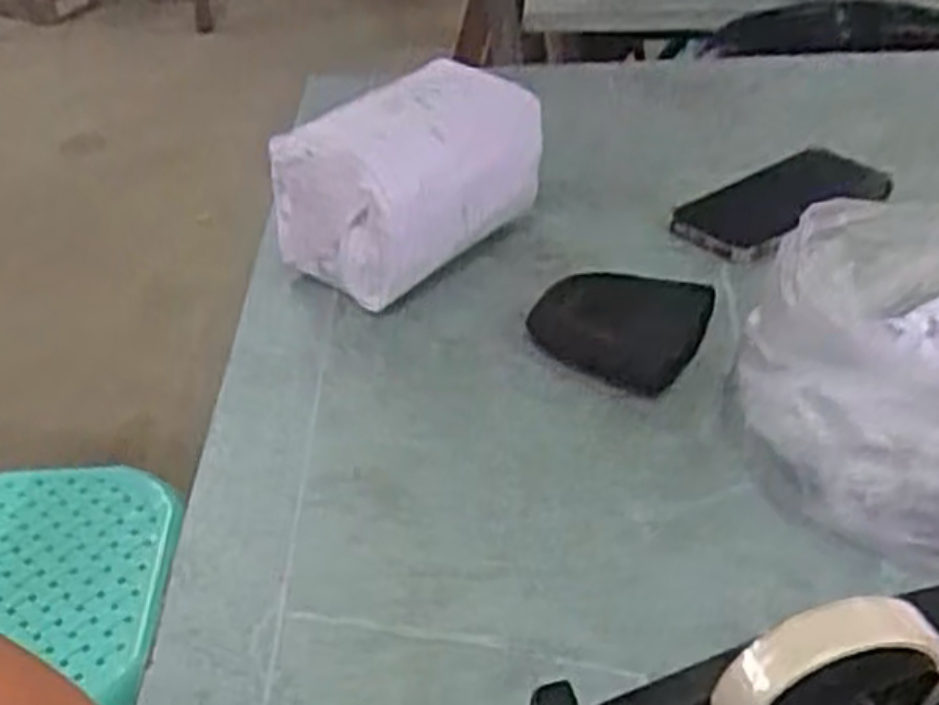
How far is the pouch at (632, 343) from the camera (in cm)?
73.1
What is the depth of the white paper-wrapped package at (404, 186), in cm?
79.2
